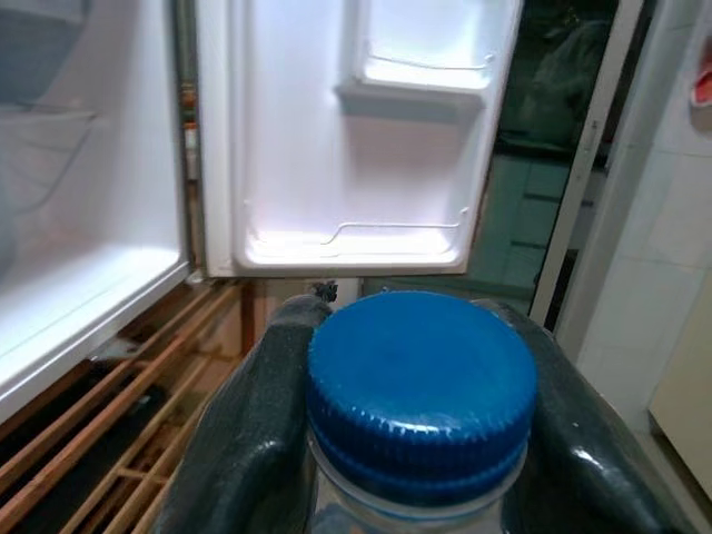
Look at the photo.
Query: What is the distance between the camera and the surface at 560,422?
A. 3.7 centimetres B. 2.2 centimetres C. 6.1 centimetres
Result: C
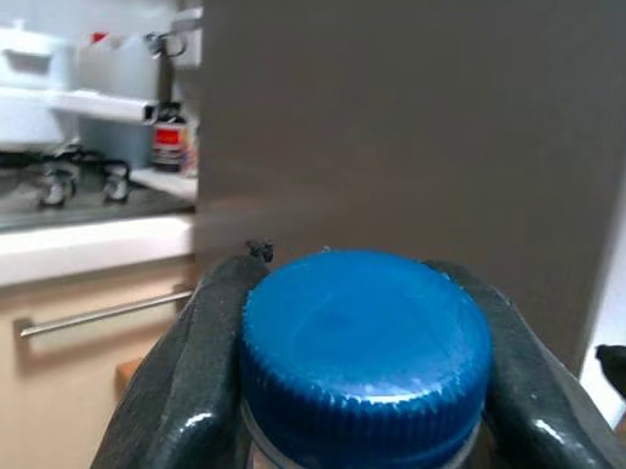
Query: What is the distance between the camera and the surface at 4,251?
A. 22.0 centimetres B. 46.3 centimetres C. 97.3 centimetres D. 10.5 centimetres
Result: B
